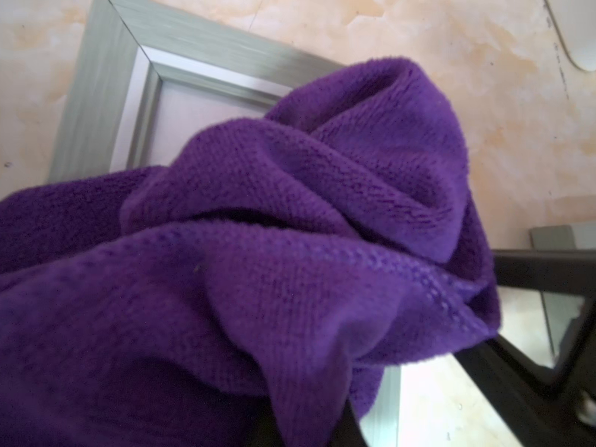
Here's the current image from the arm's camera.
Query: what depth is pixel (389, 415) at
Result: 120 mm.
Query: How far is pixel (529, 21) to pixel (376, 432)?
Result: 268 mm.
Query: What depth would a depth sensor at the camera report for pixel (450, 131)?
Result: 77 mm.
